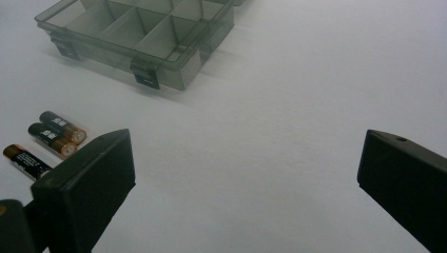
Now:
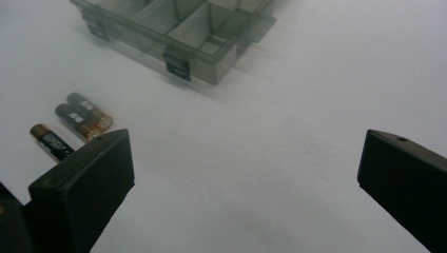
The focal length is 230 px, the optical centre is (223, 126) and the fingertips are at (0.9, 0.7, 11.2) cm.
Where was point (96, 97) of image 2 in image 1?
[68, 114]
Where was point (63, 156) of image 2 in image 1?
[38, 172]
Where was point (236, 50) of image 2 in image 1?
[200, 55]
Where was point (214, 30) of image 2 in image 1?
[180, 40]
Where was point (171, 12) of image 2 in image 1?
[137, 28]
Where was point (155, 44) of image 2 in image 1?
[122, 58]
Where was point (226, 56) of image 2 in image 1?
[189, 61]
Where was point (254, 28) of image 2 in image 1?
[214, 34]
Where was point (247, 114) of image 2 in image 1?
[215, 114]
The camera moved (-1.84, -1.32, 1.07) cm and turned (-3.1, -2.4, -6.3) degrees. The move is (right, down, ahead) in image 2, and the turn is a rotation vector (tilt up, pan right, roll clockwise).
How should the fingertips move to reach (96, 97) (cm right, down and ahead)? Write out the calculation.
In image 1: (68, 114)
Lens distortion: small, but there's too little parallax to triangulate reliably
Estimated depth ≈ 22.8 cm
Right of the camera = (x - centre x) × depth / focal length = (96 - 223) × 22.8 / 230 = -12.6 cm
Down from the camera = (y - centre y) × depth / focal length = (97 - 126) × 22.8 / 230 = -2.9 cm
From the fingertips = (right, down, depth) - fingertips = (-12.6, -2.9, 22.8) - (0.9, 0.7, 11.2) = (-13.5, -3.6, 11.6) cm
Between the fingers? no
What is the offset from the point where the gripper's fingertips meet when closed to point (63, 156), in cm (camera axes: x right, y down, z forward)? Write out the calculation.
In image 1: (38, 172)
Lens distortion: small
Without the rotation = (38, 172) rotated by (3.1, 2.4, 6.3) degrees = (51, 139)
Disparity in y = 139 - 156 = -17 px
Pixels from centre = 139 - 126 = 13 px
Depth = (focal length × move down - pixels from centre × move ahead) / disparity = (230 × (-1.32) - 13 × 1.07) / (-17) = (-303.6 - 13.91) / (-17) = -317.51 / (-17) = 18.7 cm
Right of the camera = (x - centre x) × depth / focal length = (63 - 223) × 18.7 / 230 = -13.0 cm
Down from the camera = (y - centre y) × depth / focal length = (156 - 126) × 18.7 / 230 = 2.4 cm
From the fingertips = (right, down, depth) - fingertips = (-13.0, 2.4, 18.7) - (0.9, 0.7, 11.2) = (-13.9, 1.7, 7.5) cm
Between the fingers? no
